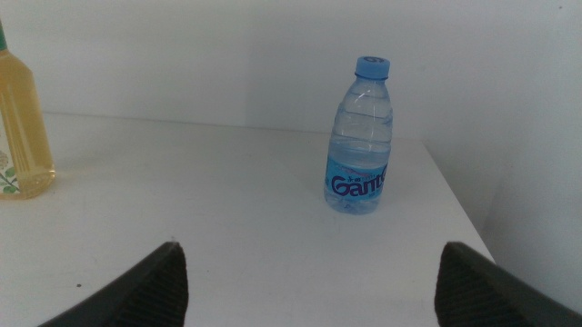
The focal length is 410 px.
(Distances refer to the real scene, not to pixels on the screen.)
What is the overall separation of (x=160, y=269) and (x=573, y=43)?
0.582 meters

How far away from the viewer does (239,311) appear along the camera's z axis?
12.42 inches

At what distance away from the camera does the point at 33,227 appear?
1.265 feet

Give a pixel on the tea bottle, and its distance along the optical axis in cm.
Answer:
[19, 136], 39.8 cm

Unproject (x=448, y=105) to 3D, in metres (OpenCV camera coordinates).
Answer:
(0.242, -0.089, 0.608)

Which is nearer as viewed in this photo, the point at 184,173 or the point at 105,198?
the point at 105,198

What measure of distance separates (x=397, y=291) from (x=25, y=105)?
0.384 metres

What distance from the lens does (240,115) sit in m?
0.624

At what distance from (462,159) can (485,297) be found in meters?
0.606

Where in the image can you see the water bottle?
[360, 141]

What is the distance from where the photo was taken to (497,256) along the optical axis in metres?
0.638

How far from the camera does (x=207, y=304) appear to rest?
0.318 m

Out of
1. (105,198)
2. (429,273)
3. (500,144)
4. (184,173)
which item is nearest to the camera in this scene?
(429,273)

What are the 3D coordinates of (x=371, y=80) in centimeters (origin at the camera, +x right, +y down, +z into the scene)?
(8.2, -8.1, 39.1)

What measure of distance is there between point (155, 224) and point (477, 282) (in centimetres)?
35.5

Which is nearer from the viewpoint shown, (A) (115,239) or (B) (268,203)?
(A) (115,239)

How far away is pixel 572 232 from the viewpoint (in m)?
0.473

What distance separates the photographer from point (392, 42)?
0.566m

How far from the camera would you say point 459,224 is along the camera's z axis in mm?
446
